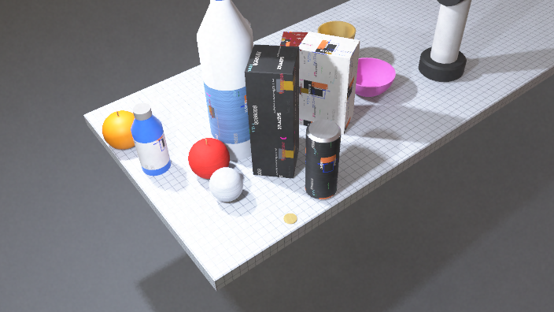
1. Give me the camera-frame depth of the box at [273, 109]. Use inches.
31.1
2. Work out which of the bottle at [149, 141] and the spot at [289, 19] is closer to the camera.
bottle at [149, 141]
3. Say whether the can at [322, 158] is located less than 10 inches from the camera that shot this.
Nope
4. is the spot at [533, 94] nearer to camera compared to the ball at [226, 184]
Nope
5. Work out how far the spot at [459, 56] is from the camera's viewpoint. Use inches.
42.8
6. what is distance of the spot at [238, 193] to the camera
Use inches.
32.7
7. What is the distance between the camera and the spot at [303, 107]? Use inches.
37.9
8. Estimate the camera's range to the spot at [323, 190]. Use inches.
32.7
